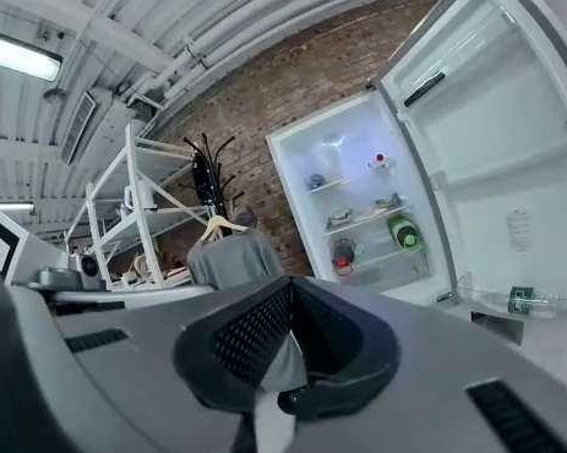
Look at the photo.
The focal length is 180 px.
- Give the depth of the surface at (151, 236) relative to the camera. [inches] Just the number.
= 71.1
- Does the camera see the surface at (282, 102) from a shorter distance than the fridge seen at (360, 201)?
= No
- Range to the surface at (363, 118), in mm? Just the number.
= 668
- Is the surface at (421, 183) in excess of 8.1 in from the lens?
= Yes
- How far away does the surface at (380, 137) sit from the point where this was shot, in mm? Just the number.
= 702
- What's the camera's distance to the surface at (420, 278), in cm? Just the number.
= 67.7
